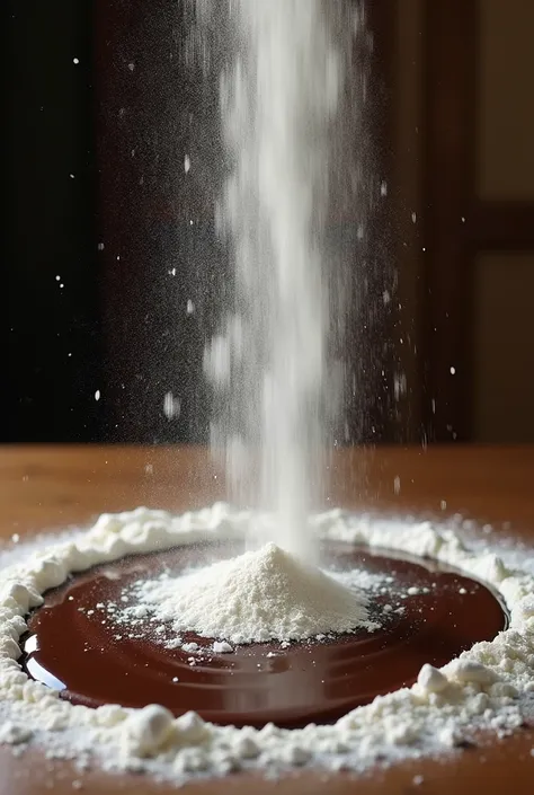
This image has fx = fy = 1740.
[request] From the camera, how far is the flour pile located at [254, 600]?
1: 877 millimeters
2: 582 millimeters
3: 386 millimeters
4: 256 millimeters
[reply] 1: 877 millimeters
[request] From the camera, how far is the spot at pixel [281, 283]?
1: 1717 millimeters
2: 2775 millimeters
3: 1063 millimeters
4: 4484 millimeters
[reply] 3: 1063 millimeters
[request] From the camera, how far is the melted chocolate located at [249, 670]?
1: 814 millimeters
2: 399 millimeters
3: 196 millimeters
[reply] 1: 814 millimeters
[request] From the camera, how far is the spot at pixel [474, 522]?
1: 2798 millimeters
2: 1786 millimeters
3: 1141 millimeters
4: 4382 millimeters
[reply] 3: 1141 millimeters
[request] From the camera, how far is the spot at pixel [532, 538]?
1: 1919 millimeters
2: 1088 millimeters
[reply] 2: 1088 millimeters
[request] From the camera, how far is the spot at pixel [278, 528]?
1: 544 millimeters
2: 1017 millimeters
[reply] 2: 1017 millimeters
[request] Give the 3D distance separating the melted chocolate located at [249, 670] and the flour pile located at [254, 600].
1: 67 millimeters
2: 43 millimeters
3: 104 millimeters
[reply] 1: 67 millimeters
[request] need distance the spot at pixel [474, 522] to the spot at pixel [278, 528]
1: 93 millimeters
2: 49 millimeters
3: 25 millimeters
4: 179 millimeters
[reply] 4: 179 millimeters
